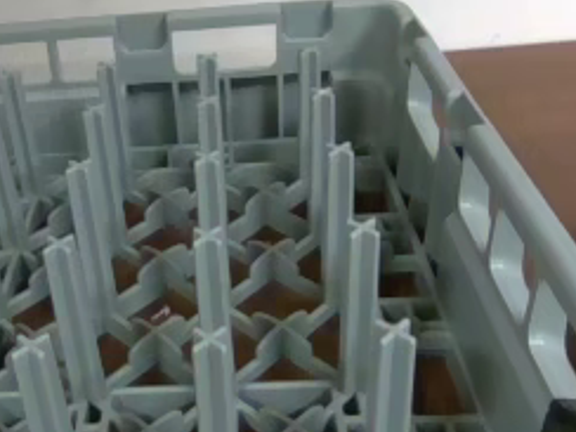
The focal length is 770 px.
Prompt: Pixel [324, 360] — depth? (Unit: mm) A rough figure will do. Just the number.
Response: 333

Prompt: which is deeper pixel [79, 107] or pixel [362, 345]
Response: pixel [79, 107]

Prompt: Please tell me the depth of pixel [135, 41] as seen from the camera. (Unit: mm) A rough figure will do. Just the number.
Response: 437

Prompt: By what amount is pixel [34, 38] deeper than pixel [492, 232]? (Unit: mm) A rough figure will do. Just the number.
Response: 133

